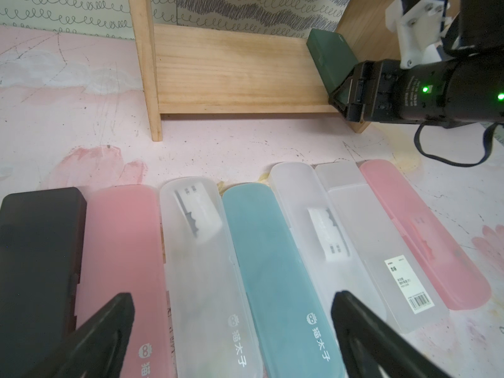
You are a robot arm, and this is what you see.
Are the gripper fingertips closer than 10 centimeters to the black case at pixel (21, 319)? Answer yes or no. no
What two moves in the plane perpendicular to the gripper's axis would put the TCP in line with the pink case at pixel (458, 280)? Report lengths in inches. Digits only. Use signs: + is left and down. -11.7, 5.7
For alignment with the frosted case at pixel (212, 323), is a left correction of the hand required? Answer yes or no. yes
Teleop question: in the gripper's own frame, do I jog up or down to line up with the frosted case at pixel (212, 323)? down
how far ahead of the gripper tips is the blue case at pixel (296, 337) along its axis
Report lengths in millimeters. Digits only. 59
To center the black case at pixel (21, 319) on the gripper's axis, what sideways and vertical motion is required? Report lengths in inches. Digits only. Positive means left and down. 6.9, 3.3
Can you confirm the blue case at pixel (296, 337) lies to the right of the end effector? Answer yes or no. yes
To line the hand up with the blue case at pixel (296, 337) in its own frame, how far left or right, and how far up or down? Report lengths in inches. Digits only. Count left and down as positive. -2.5, 5.2
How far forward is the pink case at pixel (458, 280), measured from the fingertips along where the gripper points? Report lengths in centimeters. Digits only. 13.3
